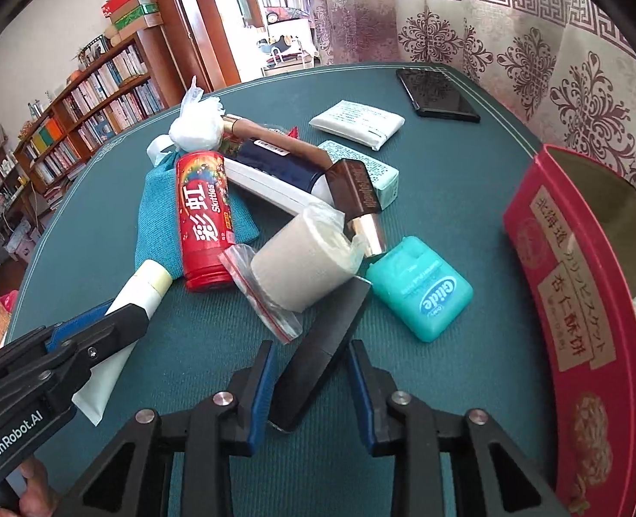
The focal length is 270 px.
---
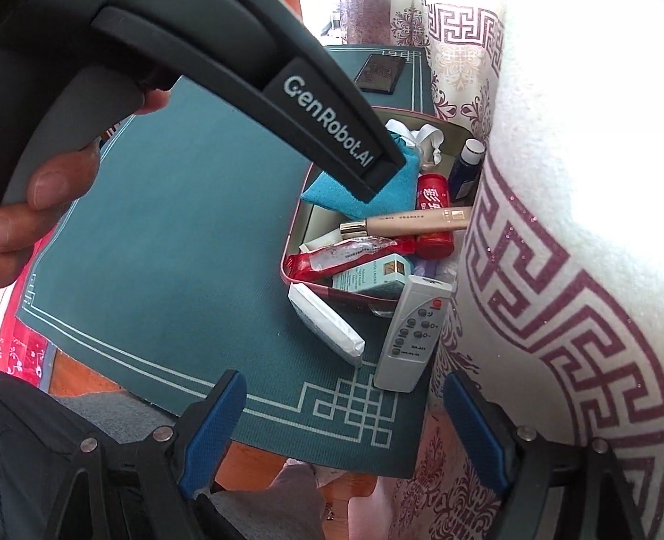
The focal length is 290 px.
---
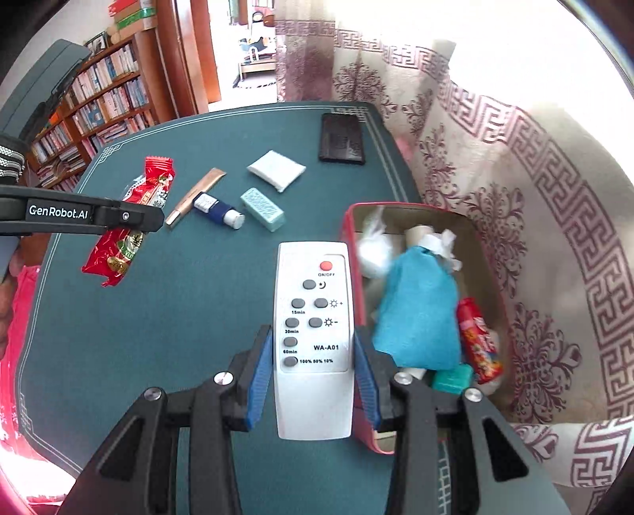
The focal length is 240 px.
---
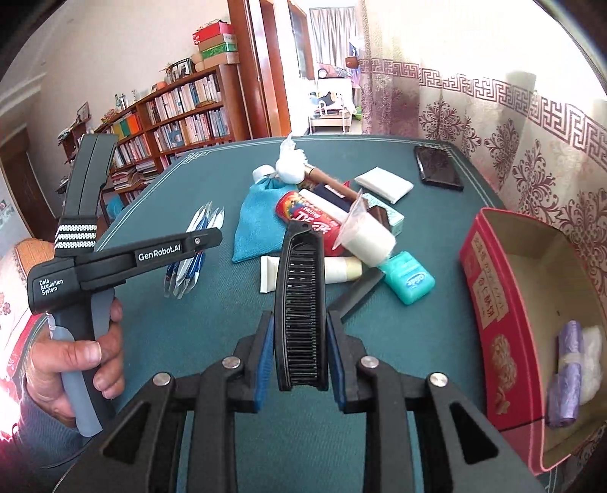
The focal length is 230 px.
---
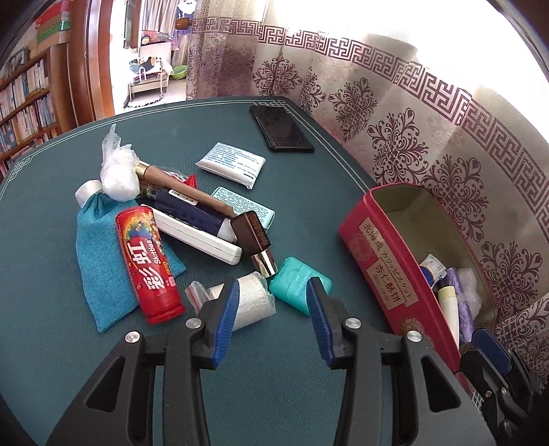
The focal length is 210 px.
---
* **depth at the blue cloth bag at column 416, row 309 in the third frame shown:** 7.5 in
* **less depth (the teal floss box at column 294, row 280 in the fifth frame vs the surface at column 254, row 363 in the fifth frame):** the surface at column 254, row 363 in the fifth frame
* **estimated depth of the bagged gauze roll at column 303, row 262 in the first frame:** 4.4 in
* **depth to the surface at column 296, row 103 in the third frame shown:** 17.5 in
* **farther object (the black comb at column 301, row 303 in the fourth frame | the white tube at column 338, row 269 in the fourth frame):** the white tube
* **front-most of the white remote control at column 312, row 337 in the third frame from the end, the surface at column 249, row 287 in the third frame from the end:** the white remote control at column 312, row 337 in the third frame from the end
